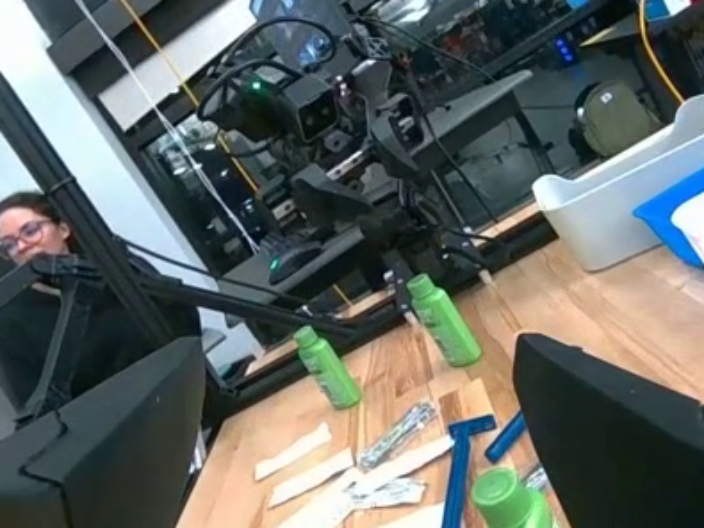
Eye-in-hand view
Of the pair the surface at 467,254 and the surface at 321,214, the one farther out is the surface at 467,254.
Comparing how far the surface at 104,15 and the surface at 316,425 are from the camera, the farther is the surface at 104,15.
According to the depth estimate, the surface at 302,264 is 1.130m from the camera.
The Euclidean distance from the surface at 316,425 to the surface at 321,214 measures 0.244m.
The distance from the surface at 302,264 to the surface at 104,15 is 2.981m.
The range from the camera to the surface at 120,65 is 3.393m.
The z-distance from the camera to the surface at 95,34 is 3.343m.
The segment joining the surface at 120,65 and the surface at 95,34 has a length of 0.222m.
